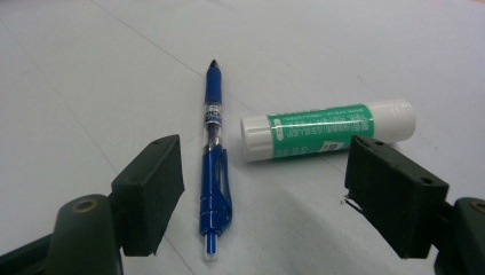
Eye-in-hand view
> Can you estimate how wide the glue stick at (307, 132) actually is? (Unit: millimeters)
Roughly 23 mm.
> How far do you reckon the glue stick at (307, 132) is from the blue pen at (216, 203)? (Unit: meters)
Roughly 0.06 m.
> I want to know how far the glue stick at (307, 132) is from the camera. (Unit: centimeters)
Roughly 13 cm.
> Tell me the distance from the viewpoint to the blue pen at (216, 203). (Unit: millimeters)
Roughly 124 mm.
